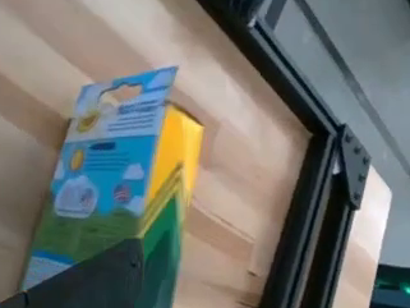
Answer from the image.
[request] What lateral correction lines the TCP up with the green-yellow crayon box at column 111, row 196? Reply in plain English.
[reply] Looks like 2.7 inches to the left.
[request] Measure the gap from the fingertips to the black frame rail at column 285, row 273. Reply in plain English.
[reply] Approximately 8.8 inches.
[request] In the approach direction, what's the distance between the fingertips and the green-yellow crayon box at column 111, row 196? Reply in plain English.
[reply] Estimated 2.3 inches.
